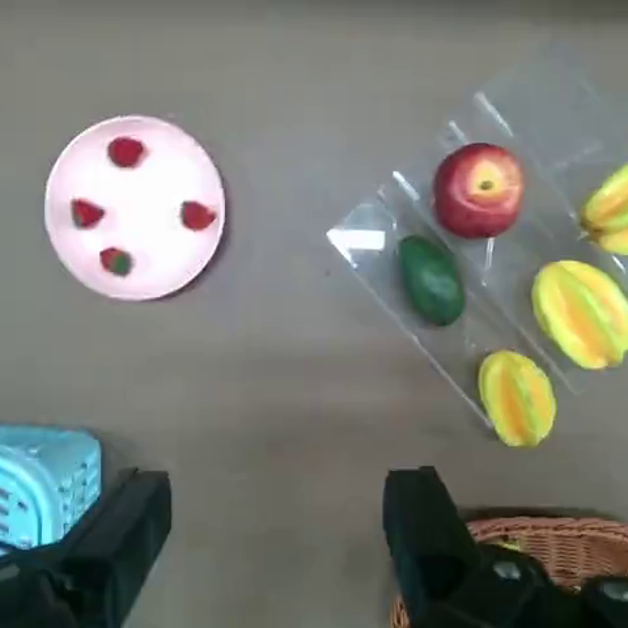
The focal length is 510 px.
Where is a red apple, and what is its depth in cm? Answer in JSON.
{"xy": [479, 189], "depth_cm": 41.4}
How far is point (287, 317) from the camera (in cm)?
58.5
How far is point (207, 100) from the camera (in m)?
0.562
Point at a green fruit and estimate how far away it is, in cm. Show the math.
Position in the image: (432, 279)
Opposite edges: (416, 235), (446, 325)
Size in pixels = sqrt((446 - 416)^2 + (325 - 235)^2) = 95 px
Real size ≈ 9.5 cm
Distance from the camera = focal length * real size / size in pixels = 510 * 9.5 / 95 = 51.0 cm
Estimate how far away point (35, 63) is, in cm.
56.1
